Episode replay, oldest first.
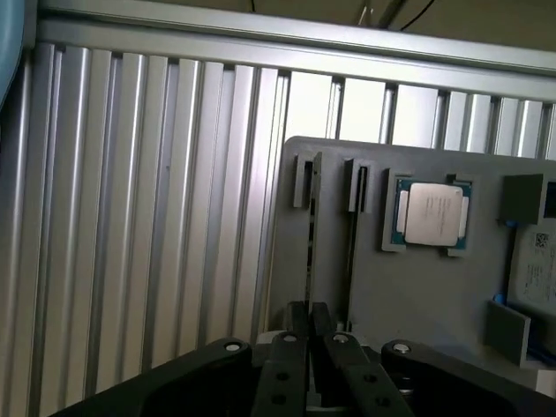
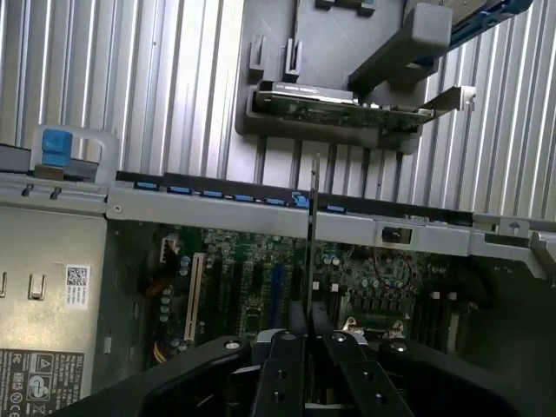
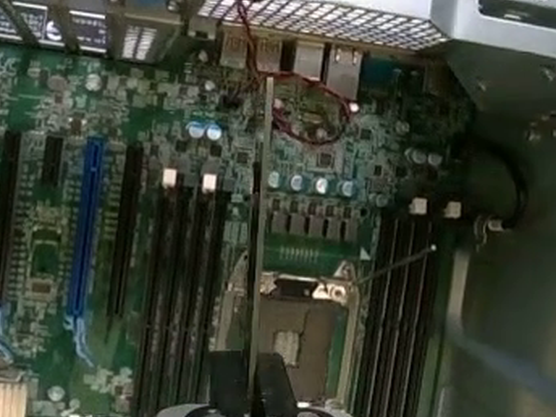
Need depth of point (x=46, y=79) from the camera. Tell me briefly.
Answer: Estimated at 317 mm.
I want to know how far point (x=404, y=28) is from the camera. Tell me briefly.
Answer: Roughly 232 mm from the viewpoint.
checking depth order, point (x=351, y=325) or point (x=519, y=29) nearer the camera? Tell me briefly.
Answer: Going with point (x=519, y=29).
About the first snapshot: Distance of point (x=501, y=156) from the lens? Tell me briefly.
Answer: Looks like 251 mm.
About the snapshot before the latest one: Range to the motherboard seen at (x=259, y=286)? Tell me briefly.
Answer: Roughly 364 mm.
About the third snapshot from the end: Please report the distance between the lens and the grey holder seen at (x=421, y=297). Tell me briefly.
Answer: Approximately 251 mm.
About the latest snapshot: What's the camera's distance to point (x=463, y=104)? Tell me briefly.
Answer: It's 377 mm away.
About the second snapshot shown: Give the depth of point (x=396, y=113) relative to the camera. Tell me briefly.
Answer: 302 mm.
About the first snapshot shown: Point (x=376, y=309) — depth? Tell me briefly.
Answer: I'd say 250 mm.
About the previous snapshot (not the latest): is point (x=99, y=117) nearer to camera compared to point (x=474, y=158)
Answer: yes
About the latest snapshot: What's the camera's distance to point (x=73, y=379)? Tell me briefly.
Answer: Its depth is about 332 mm.
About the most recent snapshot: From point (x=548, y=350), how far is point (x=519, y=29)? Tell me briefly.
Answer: Roughly 153 mm in a straight line.
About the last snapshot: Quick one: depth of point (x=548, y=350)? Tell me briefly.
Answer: The depth is 306 mm.
